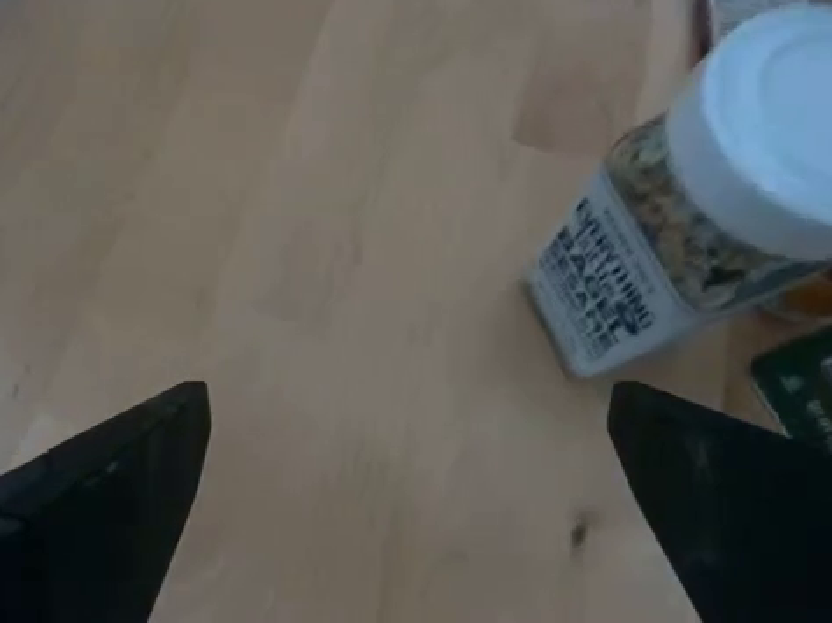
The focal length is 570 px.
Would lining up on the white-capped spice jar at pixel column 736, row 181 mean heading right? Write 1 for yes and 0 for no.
1
